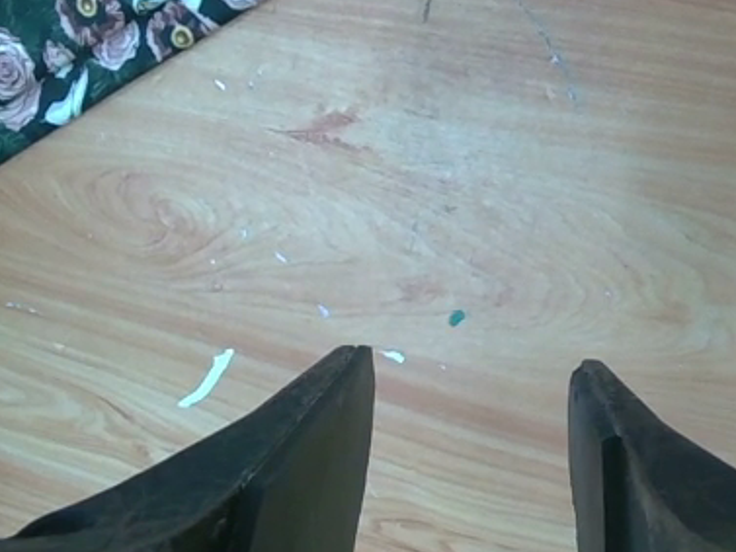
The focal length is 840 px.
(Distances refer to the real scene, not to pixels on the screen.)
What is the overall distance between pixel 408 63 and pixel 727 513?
0.583ft

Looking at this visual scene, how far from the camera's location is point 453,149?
23.1 centimetres

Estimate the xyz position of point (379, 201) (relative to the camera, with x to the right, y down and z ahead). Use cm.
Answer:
(0.4, -2.2, 24.6)

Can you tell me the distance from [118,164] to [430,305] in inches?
4.43

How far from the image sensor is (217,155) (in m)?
0.265

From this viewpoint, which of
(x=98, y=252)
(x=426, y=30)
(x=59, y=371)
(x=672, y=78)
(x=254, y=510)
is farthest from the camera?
(x=59, y=371)

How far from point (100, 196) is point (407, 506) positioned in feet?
0.468

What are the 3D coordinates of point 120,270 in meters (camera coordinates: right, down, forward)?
(-0.081, -0.002, 0.296)

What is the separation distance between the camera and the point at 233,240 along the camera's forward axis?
273mm

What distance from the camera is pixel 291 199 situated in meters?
0.259

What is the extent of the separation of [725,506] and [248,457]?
0.169 ft

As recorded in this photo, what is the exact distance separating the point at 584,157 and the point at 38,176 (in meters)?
0.185

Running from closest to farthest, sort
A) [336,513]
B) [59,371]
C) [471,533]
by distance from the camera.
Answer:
1. [336,513]
2. [471,533]
3. [59,371]

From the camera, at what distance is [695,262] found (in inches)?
8.31

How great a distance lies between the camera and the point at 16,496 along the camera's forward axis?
0.354 metres

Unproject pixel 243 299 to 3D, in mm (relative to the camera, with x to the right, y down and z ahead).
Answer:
(-39, 7, 278)

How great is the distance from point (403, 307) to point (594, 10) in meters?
0.102

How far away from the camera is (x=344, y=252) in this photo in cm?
25.7

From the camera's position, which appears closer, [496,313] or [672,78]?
[672,78]

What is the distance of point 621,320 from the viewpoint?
22.5cm

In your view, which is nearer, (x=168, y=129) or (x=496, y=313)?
(x=496, y=313)

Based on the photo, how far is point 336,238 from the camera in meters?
0.256
